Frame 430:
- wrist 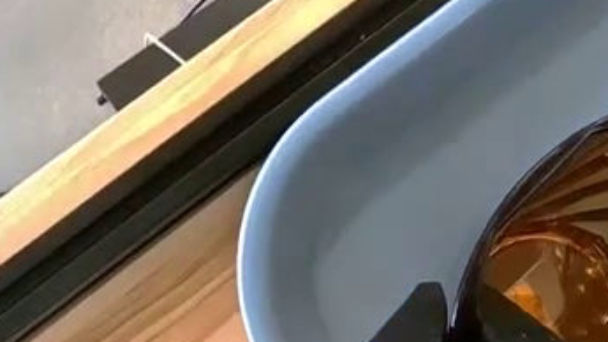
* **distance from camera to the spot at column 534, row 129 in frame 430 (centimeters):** 19.0
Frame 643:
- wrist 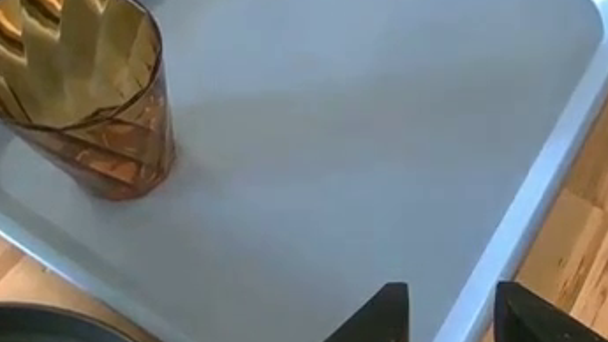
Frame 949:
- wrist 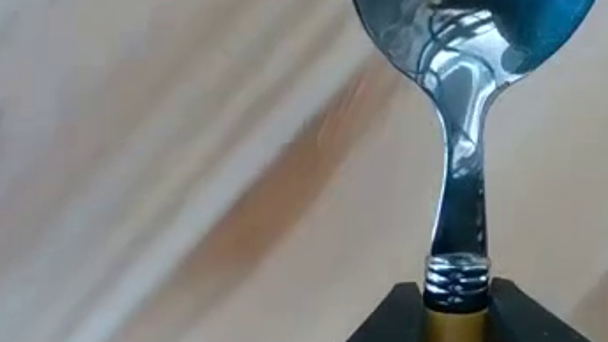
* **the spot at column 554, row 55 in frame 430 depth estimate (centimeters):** 19.3
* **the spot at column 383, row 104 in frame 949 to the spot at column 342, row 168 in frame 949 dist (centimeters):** 2.0
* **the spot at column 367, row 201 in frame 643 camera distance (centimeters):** 39.4
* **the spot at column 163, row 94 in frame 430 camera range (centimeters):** 19.8
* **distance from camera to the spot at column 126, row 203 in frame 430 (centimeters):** 19.4
